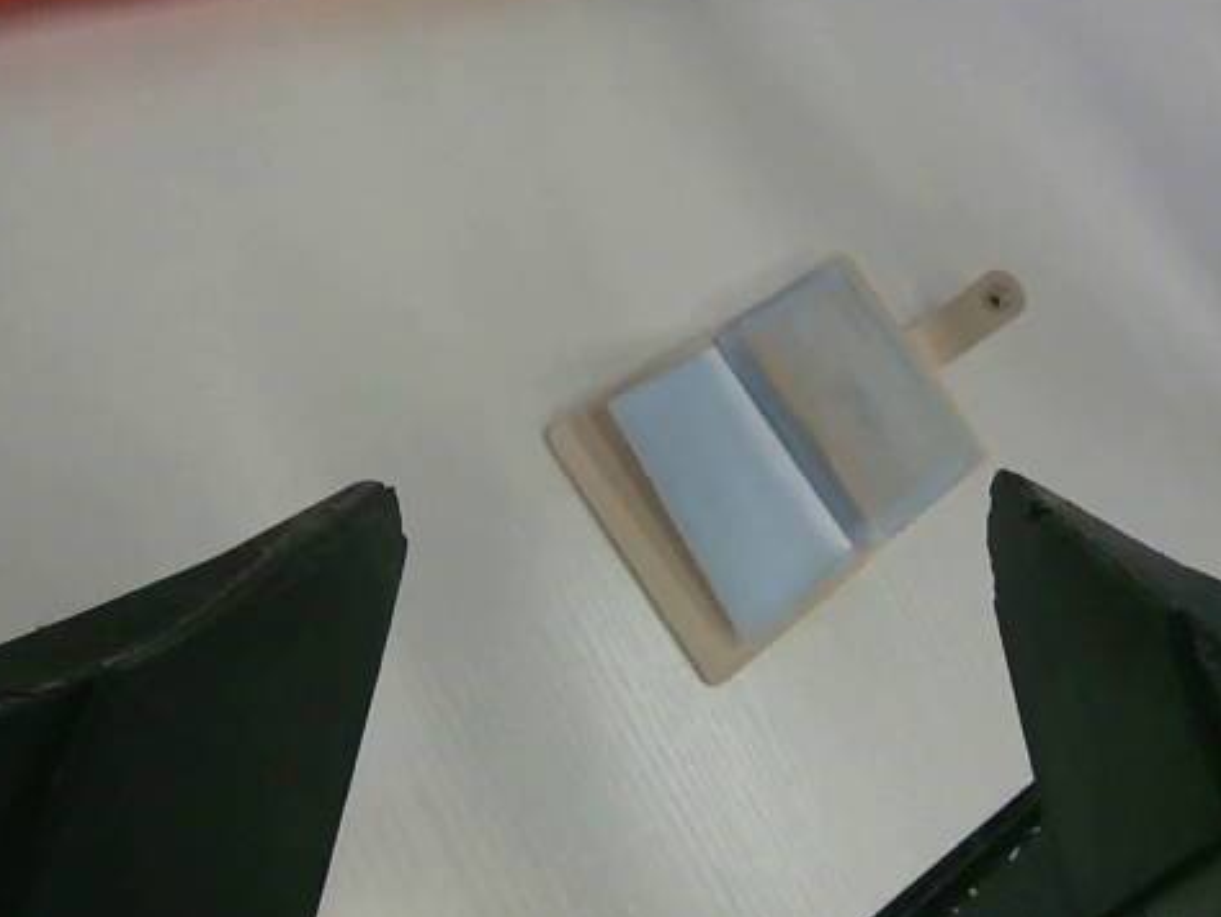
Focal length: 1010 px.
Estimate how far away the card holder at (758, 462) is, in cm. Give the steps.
Physical size ≈ 9.8 cm
Edge pixels: (748, 311), (895, 532)
Size in the image = sqrt((895 - 748)^2 + (532 - 311)^2) = 265 px
Distance = focal length * physical size / size in the image = 1010 * 9.8 / 265 = 37.4 cm
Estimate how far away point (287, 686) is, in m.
0.108
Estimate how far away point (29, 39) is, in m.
0.321
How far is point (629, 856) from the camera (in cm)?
30.6
